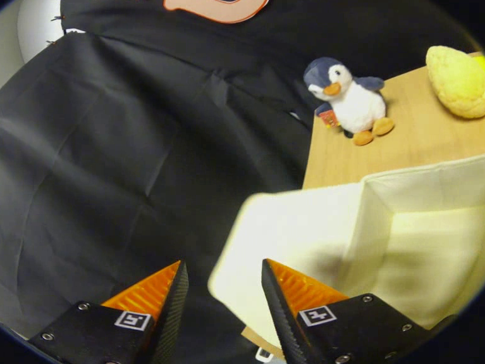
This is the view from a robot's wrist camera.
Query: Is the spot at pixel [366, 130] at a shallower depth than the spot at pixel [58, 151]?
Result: yes
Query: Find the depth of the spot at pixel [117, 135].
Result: 64.3 cm
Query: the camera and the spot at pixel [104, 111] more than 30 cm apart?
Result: yes
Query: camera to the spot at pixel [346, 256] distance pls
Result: 17.9 cm
